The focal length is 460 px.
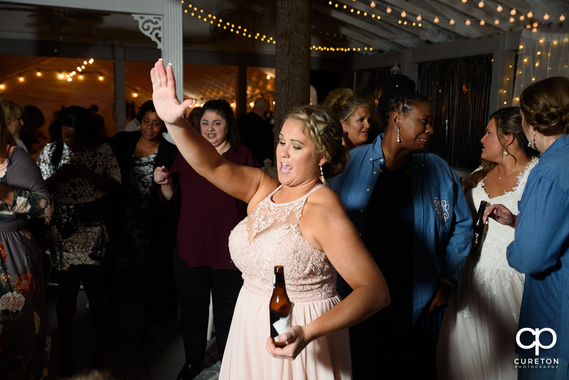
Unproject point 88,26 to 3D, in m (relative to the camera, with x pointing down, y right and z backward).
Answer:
(-2.85, -3.43, -8.11)

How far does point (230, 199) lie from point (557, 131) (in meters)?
1.67

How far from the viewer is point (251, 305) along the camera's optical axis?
1584 mm

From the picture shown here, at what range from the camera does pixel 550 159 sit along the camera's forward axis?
162 cm

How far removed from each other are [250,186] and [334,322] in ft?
2.40

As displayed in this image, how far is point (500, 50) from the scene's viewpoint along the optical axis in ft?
21.1

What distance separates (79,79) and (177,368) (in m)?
8.39

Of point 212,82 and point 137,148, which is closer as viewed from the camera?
point 137,148

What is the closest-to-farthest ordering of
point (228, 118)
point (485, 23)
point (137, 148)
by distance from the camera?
point (228, 118) < point (137, 148) < point (485, 23)

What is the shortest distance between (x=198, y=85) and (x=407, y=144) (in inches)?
362

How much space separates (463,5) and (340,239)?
5.81m

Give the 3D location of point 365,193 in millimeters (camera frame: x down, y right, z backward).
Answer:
(15, 359, -2061)

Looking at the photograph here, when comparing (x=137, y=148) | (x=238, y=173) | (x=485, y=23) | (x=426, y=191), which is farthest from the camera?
(x=485, y=23)

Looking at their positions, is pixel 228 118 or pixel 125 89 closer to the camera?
pixel 228 118

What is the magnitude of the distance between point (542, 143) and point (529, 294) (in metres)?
0.58

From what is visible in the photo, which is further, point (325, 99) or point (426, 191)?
point (325, 99)

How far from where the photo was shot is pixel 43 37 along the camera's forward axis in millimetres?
7840

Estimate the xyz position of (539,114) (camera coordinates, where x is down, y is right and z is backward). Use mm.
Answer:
(-281, 946, -1718)

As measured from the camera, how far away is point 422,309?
207cm

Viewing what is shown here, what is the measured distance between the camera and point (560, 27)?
5461 mm

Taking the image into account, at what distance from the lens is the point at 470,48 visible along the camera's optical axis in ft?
23.0

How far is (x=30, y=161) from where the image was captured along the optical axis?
2.36 metres

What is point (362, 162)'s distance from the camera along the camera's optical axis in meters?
2.13
